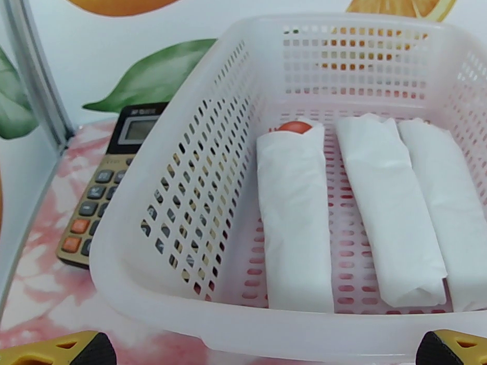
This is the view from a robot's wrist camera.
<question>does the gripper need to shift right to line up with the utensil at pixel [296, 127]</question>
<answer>yes</answer>
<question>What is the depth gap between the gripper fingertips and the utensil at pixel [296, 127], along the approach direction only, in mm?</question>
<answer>approximately 231 millimeters</answer>
